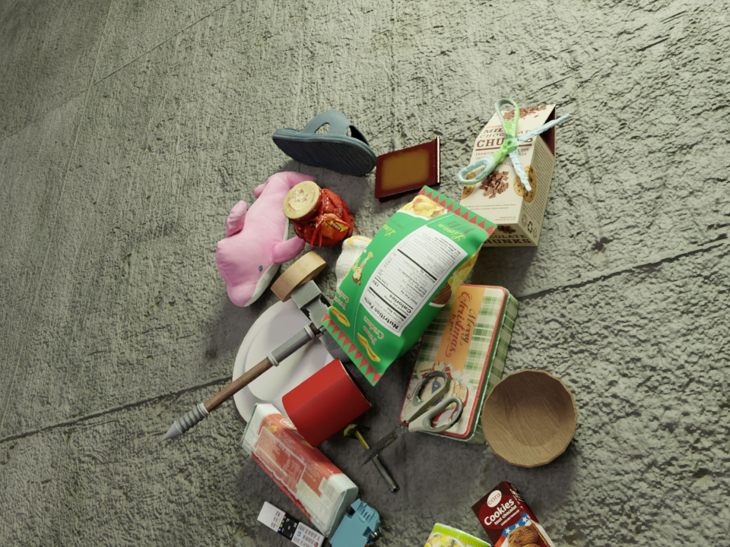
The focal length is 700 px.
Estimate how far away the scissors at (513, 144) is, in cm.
94.5
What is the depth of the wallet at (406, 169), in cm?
113.2
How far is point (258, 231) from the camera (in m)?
1.130
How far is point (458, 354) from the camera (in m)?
0.890
